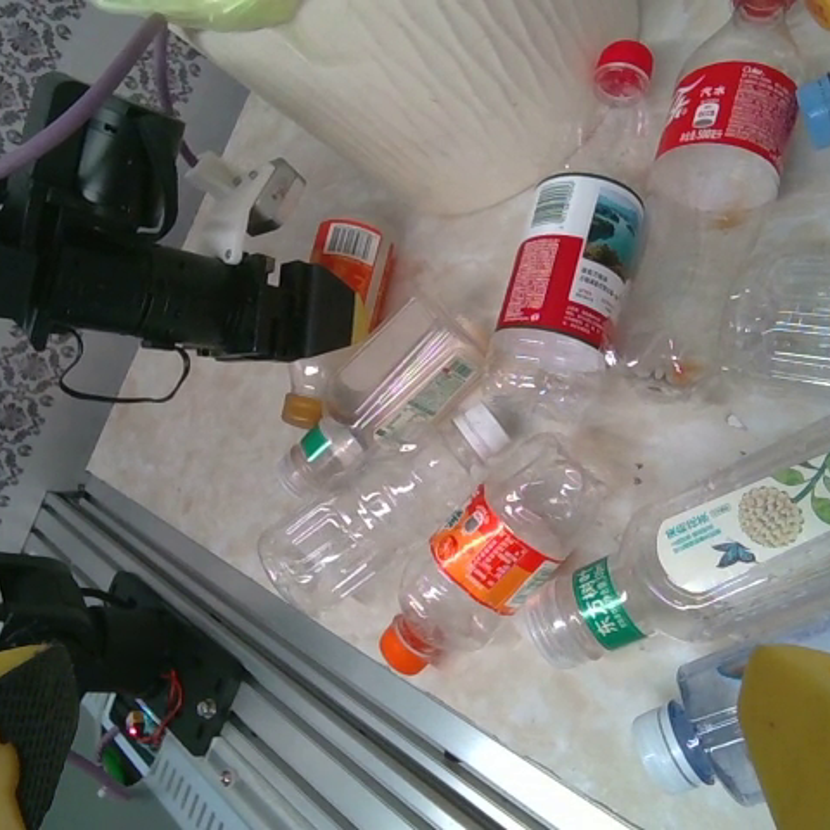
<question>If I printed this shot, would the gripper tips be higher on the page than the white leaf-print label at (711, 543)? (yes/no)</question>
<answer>No.</answer>
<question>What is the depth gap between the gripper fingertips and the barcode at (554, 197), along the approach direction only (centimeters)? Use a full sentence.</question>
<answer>The forward offset of the barcode at (554, 197) from the gripper's fingertips along the gripper's axis is 31.3 cm.</answer>
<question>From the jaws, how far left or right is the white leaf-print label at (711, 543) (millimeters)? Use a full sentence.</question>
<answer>Lining my fingers up with the white leaf-print label at (711, 543) takes a sideways move of 122 mm to the right.</answer>
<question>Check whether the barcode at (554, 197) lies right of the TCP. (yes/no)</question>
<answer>yes</answer>
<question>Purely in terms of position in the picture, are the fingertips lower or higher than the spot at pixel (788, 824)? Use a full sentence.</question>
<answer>The fingertips are higher in the picture.</answer>
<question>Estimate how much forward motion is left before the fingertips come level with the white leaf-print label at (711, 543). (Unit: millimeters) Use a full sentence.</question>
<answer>In the gripper's forward direction, the gap from the tips to the white leaf-print label at (711, 543) measures 151 mm.</answer>
